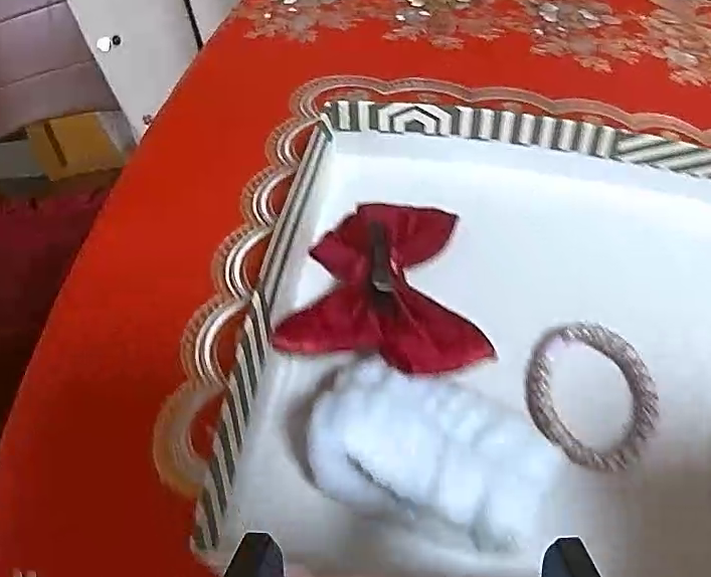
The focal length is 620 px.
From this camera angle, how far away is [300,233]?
27.2 cm

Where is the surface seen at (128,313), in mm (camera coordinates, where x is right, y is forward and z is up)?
(-105, 275, -8)

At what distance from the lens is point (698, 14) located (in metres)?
0.462

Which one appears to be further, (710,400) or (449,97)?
(449,97)

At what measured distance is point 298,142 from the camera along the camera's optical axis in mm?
342

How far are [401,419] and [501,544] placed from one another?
0.168 ft

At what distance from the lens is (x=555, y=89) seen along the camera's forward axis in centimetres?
36.9

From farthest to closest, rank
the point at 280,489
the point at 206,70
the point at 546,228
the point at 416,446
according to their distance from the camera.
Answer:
the point at 206,70 → the point at 546,228 → the point at 280,489 → the point at 416,446

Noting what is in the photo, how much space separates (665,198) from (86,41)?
2.390 ft

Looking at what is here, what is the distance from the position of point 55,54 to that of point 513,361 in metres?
0.770

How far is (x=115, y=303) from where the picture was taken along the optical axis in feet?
0.919

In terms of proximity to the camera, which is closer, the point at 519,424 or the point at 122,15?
the point at 519,424

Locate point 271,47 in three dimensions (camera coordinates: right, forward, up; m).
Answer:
(-0.061, 0.417, 0.173)

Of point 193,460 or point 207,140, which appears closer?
point 193,460

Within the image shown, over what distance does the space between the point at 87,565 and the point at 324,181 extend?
20.3cm

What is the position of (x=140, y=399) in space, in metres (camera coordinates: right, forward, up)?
(-0.091, 0.246, -0.043)

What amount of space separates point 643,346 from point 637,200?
9.2 centimetres

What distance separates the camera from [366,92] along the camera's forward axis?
37.1 cm

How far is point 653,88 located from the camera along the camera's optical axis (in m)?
0.374

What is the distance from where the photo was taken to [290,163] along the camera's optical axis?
1.087ft

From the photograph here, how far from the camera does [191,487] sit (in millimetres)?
220

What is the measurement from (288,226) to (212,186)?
89 millimetres

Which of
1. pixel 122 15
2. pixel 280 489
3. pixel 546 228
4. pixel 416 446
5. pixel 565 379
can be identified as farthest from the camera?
pixel 122 15
